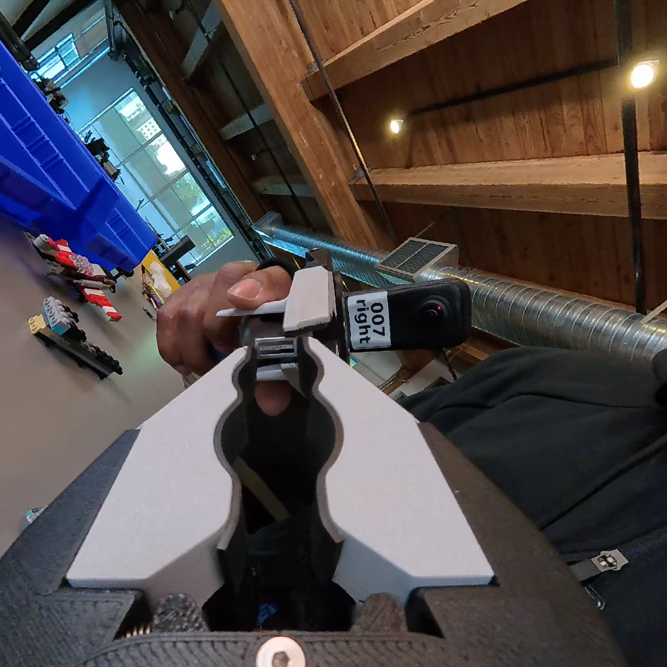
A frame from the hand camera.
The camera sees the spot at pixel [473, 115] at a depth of 371cm.
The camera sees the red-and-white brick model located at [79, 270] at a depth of 39cm.
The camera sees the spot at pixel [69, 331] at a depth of 28cm.
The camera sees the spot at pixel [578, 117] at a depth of 304cm.
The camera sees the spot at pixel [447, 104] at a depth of 385cm.
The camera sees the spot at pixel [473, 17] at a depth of 281cm.
